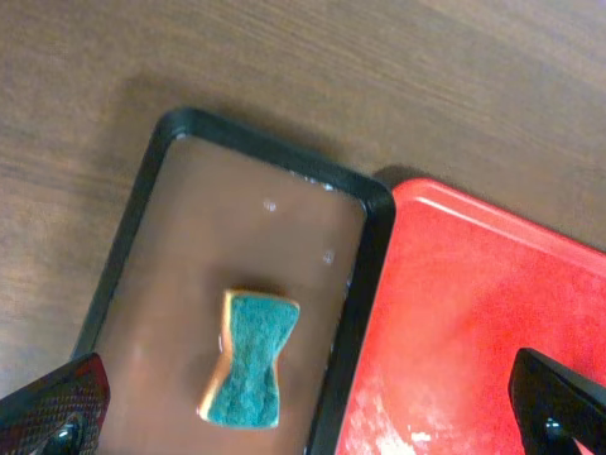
### Horizontal alignment with the sponge requires moving which way, left or right?
(A) right (B) left
B

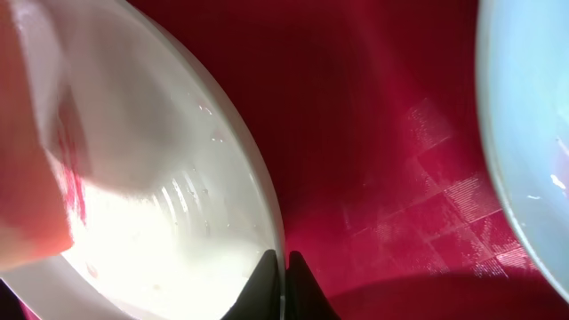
### Horizontal alignment with the tray seen at column 373, row 133 requires moving which way, left or right?
(A) left (B) right
B

